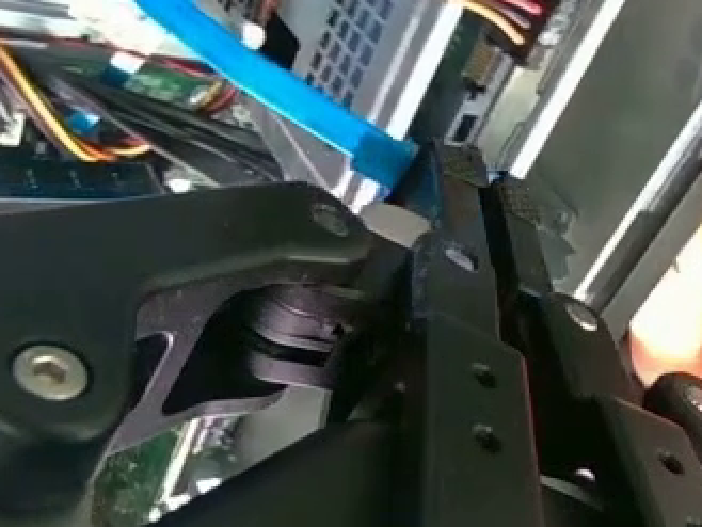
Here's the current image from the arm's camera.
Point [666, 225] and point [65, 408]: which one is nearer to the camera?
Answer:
point [65, 408]
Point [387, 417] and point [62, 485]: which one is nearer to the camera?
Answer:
point [62, 485]
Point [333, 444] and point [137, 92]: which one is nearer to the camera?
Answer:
point [333, 444]
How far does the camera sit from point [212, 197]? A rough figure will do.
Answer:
4 inches
